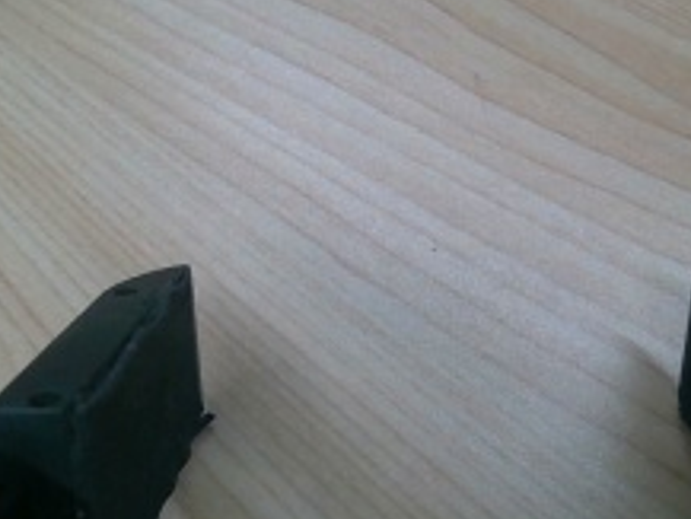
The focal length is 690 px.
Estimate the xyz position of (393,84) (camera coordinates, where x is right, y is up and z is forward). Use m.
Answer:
(0.010, 0.034, 0.136)

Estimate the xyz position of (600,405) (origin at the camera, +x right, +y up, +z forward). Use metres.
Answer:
(0.039, -0.022, 0.103)

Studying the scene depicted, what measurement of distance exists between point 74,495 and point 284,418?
45 mm

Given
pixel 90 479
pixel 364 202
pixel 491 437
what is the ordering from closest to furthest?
pixel 90 479 → pixel 491 437 → pixel 364 202

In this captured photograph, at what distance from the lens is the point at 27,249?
12.1 centimetres

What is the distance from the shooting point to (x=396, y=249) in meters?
0.117

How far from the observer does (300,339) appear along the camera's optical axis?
11.1 centimetres

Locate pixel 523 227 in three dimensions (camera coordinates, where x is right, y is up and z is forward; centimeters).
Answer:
(3.1, 0.6, 11.9)

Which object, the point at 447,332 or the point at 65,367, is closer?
the point at 65,367

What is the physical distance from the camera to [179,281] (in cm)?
8.5

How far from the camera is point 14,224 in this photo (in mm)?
124

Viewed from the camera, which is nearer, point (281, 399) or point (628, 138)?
point (281, 399)

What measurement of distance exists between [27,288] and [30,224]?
1.3 cm

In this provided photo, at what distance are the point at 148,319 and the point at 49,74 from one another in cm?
8.6

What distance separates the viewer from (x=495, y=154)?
12.6 centimetres

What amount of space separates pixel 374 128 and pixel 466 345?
0.151 feet

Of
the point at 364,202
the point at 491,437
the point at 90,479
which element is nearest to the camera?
the point at 90,479

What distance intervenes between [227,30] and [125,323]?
8.8cm

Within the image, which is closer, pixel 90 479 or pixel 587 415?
pixel 90 479

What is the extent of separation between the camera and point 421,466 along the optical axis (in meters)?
0.100

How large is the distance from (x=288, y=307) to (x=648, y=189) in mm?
67

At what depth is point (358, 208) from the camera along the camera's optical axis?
0.400ft

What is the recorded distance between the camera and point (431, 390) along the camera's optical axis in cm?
10.6
